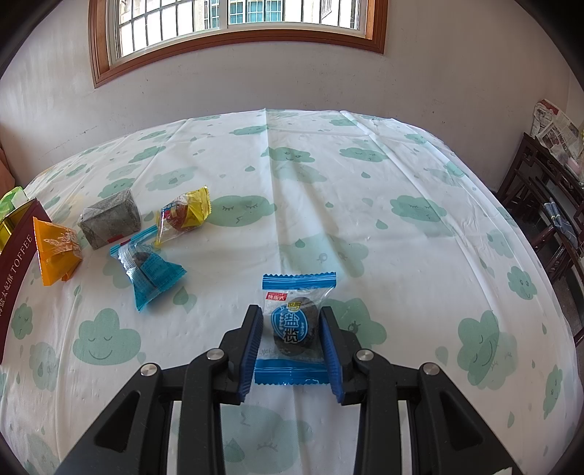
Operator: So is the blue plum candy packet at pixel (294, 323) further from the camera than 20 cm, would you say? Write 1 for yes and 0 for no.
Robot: 0
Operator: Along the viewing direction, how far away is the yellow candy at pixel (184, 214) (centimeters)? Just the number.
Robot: 16.1
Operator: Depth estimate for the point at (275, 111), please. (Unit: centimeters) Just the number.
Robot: 41.5
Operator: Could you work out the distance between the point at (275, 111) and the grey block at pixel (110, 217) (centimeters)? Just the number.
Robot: 40.4
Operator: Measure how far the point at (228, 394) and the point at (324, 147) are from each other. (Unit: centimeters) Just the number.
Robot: 30.5
